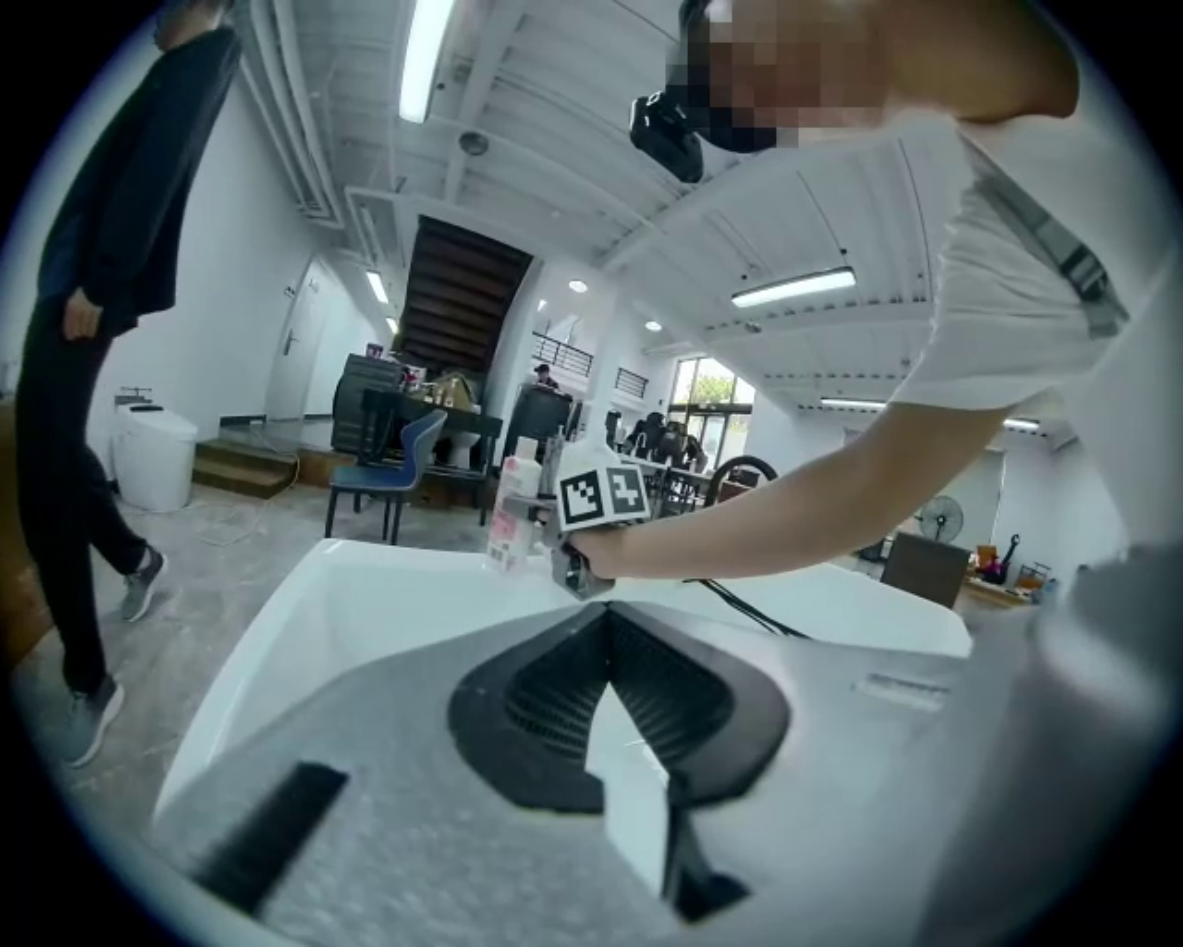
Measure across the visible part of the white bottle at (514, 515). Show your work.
Physical size: about 21.5 cm
Opposite edges: (505, 572), (527, 439)
Apparent size = sqrt((527 - 505)^2 + (572 - 439)^2) = 135 px
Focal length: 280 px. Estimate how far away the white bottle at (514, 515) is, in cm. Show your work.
Depth = focal length * physical size / apparent size = 280 * 21.5 / 135 = 44.6 cm
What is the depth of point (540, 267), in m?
2.722
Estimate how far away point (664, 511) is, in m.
3.974
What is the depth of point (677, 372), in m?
5.453
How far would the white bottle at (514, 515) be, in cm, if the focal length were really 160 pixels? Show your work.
Depth = focal length * physical size / apparent size = 160 * 21.5 / 135 = 25.5 cm
